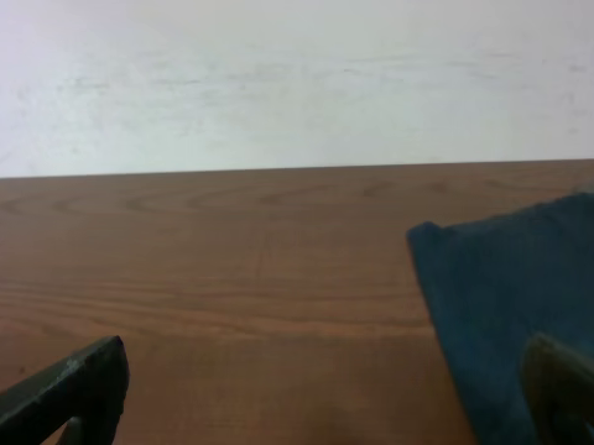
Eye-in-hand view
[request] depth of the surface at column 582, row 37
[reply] 48.0 cm
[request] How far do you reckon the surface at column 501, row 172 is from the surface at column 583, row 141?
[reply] 13.0 cm
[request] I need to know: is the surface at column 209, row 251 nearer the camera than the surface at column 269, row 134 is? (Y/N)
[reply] Y
